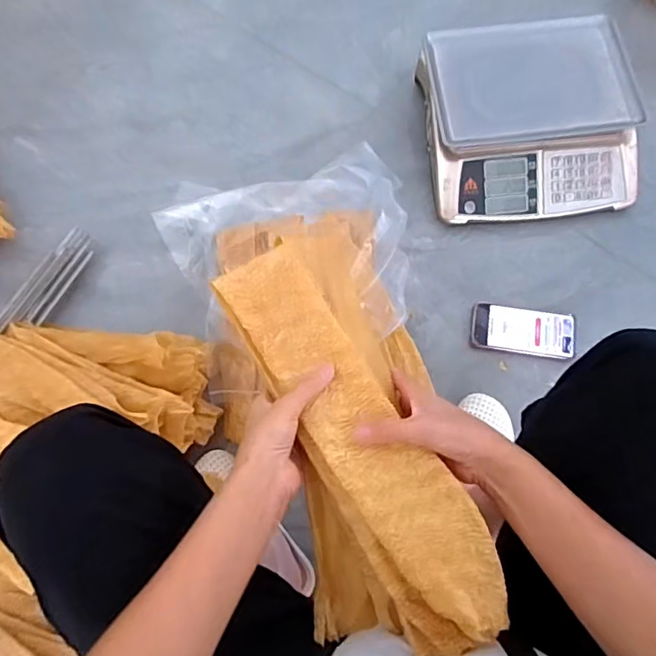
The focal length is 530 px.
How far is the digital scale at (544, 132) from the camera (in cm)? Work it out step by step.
Opposite edges: (425, 119), (645, 119)
Physical size parallel to the image plane ≈ 37.9 cm
Size in the image = 645 − 425 = 220 px
Depth = focal length × physical size ÷ size in the image = 530 × 37.9 ÷ 220 = 91.3 cm
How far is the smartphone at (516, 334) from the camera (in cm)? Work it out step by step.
Opposite edges: (470, 323), (575, 338)
Physical size parallel to the image plane ≈ 17.1 cm
Size in the image = √((575 − 470)² + (338 − 323)²) = 106 px
Depth = focal length × physical size ÷ size in the image = 530 × 17.1 ÷ 106 = 85.5 cm
